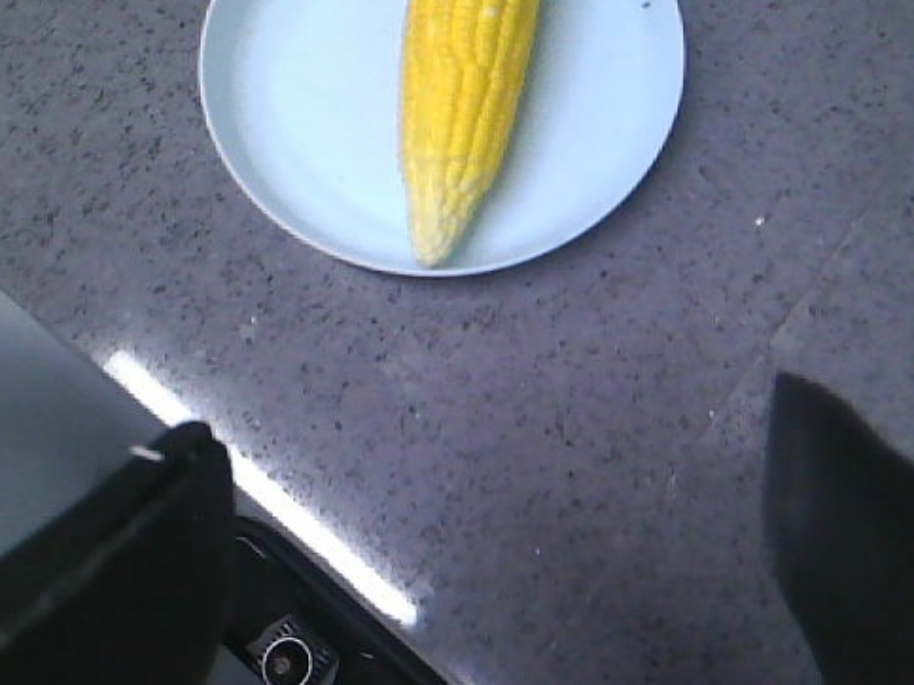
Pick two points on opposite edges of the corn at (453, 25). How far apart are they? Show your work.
Physical size ≈ 4.7 cm
Opposite edges: (406, 19), (534, 36)
Size in pixels = √((534 − 406)² + (36 − 19)²) = 129 px
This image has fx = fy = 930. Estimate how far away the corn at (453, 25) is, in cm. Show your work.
Distance from the camera = focal length × physical size / size in pixels = 930 × 4.7 / 129 = 33.9 cm
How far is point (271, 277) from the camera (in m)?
0.350
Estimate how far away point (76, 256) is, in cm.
35.4
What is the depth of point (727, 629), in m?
0.307
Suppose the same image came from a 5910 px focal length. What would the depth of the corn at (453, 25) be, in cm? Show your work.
Distance from the camera = focal length × physical size / size in pixels = 5910 × 4.7 / 129 = 215.3 cm
